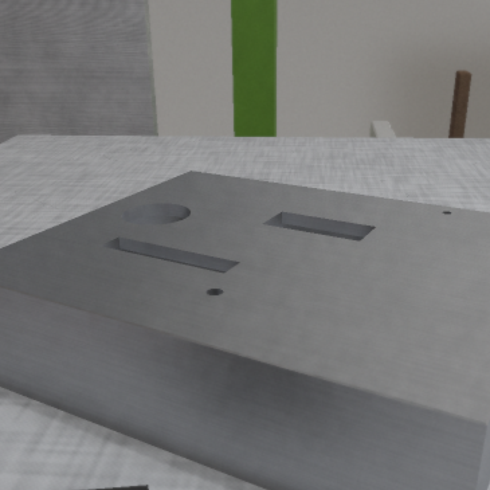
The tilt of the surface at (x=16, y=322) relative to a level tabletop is 90°.
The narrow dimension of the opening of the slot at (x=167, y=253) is 1.2cm.
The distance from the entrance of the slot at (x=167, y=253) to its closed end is 0.5cm.
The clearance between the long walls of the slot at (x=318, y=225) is 1.9cm.
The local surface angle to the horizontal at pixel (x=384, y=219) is 0°.
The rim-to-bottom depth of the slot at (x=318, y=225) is 0.6cm.
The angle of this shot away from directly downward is 69°.
